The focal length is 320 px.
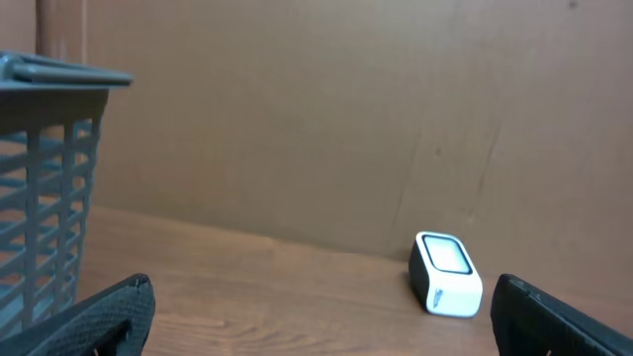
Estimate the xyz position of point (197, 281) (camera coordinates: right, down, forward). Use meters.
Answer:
(-0.177, 0.150, 0.471)

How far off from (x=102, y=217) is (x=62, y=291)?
0.379 meters

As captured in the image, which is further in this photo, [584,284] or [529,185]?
[584,284]

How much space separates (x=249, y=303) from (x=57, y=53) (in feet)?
1.896

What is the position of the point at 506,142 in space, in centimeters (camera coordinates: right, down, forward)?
(35.3, -6.8, 59.6)

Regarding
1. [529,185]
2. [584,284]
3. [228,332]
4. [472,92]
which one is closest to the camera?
[228,332]

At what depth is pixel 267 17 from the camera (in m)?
0.559

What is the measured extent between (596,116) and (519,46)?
196mm

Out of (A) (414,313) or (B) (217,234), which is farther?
(B) (217,234)

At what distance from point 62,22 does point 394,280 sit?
0.759m

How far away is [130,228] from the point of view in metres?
0.582

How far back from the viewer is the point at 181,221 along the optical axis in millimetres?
651

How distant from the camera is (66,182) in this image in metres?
0.244

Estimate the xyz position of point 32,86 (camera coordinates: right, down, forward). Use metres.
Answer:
(-0.142, -0.046, 0.158)

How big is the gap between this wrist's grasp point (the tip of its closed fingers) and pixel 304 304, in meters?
0.402

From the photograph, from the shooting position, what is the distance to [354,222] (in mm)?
644

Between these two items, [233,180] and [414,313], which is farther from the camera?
[233,180]

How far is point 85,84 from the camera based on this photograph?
0.667 ft

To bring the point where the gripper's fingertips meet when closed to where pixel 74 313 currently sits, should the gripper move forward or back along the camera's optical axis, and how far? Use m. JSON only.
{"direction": "back", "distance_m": 0.026}

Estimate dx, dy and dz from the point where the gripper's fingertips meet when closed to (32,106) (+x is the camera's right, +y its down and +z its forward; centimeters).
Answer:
(-16.4, -7.6, 8.8)

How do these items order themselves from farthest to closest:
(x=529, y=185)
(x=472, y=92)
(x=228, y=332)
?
(x=529, y=185) > (x=472, y=92) > (x=228, y=332)

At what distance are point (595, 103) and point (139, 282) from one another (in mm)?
753

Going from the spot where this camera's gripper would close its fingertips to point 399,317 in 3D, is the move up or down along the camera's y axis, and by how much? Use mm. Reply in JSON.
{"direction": "down", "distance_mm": 172}

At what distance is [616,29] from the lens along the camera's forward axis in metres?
0.543

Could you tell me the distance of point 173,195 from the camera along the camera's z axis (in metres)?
0.645

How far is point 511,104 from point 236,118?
19.91 inches

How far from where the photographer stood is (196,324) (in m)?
0.389
